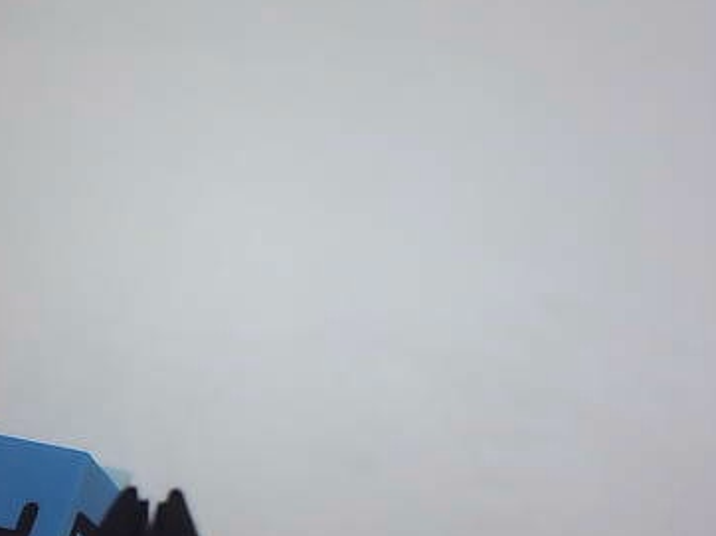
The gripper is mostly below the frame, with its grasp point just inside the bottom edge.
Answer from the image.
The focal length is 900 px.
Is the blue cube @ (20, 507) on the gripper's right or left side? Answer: Left, I think.
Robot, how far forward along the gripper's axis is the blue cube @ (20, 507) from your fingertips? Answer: Roughly 15.2 cm.
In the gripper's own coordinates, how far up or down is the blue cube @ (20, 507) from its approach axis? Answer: Move the gripper 18.9 cm down.
